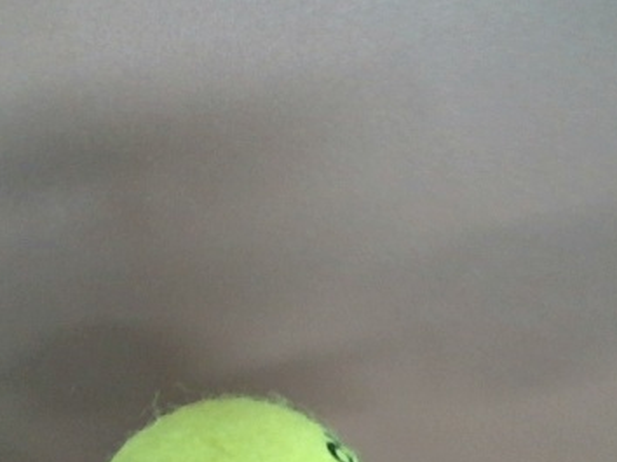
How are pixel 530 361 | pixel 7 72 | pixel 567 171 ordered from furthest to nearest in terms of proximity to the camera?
pixel 530 361 → pixel 567 171 → pixel 7 72

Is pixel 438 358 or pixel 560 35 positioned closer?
pixel 560 35

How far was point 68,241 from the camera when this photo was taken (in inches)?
9.32

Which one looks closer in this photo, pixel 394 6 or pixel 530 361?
pixel 394 6

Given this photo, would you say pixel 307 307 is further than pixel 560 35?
Yes

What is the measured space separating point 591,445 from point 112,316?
0.200m

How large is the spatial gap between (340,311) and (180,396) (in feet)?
0.232

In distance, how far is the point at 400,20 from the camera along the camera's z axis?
22.3 centimetres

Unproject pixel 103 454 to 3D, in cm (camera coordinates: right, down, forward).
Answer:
(-8.2, 9.0, 26.3)

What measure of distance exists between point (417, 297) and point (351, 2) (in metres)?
0.106

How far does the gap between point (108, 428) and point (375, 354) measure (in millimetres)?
109

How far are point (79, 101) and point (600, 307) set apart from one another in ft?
0.665

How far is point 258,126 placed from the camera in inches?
9.05

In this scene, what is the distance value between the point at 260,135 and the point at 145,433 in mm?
125

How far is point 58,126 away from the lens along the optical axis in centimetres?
22.5

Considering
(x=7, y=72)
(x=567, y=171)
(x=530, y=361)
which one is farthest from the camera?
(x=530, y=361)

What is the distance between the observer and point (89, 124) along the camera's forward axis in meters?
0.226

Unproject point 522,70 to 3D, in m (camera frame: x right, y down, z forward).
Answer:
(0.071, -0.053, 0.230)

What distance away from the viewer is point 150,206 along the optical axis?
23.5 centimetres

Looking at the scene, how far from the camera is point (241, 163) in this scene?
233 millimetres

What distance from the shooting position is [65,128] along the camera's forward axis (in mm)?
226

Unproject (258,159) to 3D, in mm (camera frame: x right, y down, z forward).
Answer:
(-17, -24, 233)

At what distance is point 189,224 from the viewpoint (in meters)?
0.238
